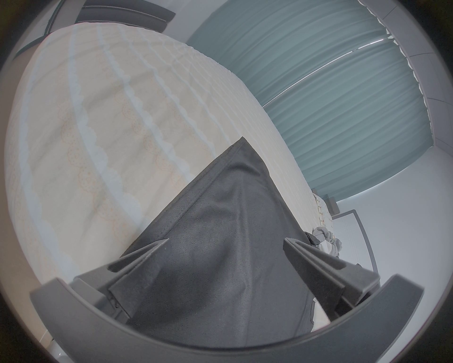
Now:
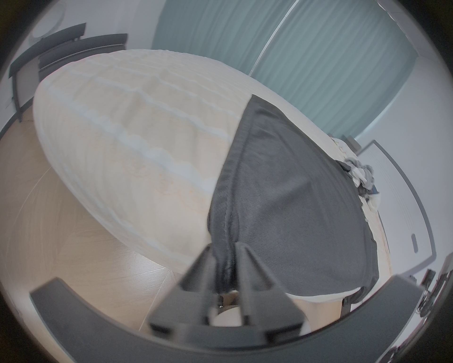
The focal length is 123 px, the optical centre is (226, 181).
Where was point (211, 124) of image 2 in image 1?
[131, 189]
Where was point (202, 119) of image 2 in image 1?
[123, 178]
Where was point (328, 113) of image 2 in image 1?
[320, 170]
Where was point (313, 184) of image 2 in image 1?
[249, 287]
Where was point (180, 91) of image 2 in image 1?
[134, 112]
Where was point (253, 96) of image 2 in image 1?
[241, 139]
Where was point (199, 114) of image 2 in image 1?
[126, 166]
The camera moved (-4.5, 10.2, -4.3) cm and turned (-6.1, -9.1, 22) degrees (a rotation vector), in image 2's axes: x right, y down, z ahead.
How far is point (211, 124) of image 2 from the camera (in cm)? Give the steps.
Match in image 1: (131, 189)
Lens distortion: too large to triangulate
Depth ≈ 15.5 cm
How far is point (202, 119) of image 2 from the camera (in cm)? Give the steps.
Match in image 1: (123, 178)
Lens distortion: too large to triangulate
Depth ≈ 15.3 cm
